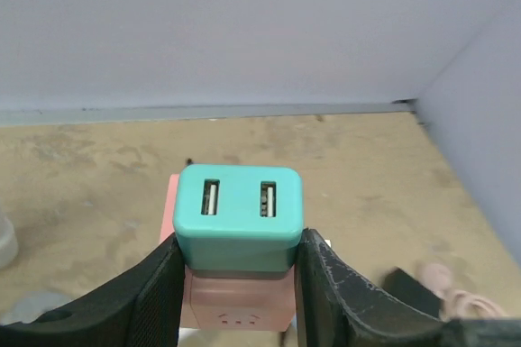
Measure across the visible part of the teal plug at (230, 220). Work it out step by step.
True size ~ 4.0 cm
Endpoints: (173, 220), (303, 222)
Size in pixels = sqrt((303 - 173)**2 + (222 - 220)**2) = 130 px
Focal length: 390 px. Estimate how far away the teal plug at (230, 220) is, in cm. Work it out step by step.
Depth = focal length * true size / size in pixels = 390 * 4.0 / 130 = 12.0 cm
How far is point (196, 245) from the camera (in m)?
0.123
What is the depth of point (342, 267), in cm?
10.4
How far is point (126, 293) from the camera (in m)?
0.087
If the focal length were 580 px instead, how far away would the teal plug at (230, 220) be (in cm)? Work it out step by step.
Depth = focal length * true size / size in pixels = 580 * 4.0 / 130 = 17.8 cm
